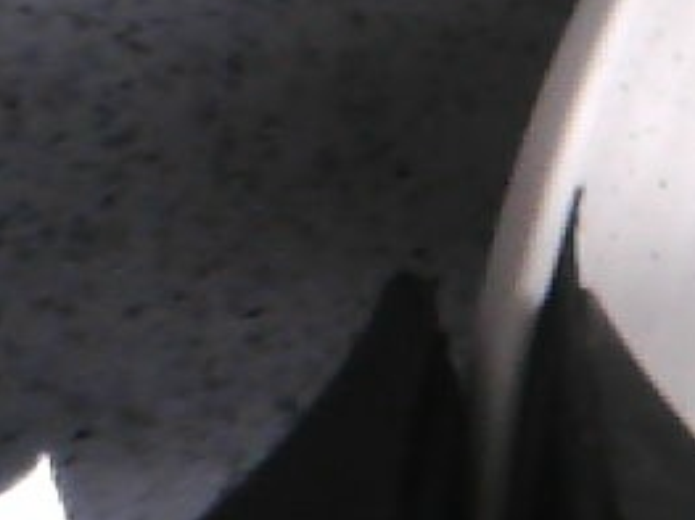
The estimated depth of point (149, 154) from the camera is 17.5 cm.
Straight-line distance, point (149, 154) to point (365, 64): 3.4 cm.
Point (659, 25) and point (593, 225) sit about 2.4 cm from each other.
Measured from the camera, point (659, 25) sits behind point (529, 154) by 2.4 cm.
